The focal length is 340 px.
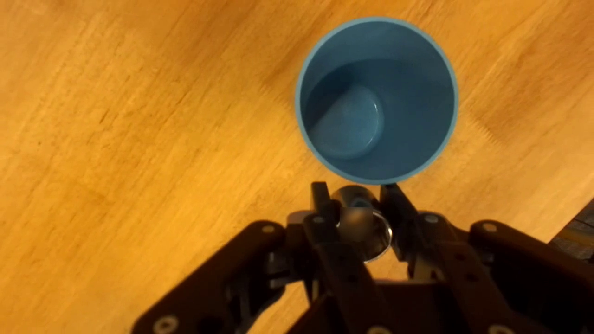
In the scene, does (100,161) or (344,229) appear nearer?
(344,229)

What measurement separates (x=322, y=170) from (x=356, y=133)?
0.037 m

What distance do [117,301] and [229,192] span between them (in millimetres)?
127

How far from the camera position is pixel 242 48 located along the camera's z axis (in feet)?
0.742

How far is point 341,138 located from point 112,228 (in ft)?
0.594

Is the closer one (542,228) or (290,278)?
(290,278)

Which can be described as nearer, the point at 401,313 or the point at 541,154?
the point at 401,313

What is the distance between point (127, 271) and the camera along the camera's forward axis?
262mm

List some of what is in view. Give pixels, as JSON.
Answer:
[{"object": "light blue cup", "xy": [417, 116]}]

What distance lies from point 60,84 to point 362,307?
0.242m

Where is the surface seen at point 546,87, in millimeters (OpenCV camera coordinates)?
(182, -60, 249)

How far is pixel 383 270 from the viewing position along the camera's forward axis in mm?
281

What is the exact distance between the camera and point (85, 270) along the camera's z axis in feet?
0.851

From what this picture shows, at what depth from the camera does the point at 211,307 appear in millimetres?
83

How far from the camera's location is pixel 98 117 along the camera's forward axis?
0.231m

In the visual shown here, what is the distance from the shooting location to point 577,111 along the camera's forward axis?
0.840ft

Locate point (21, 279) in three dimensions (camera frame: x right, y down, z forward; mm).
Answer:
(-209, 83, 257)

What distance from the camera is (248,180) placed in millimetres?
251
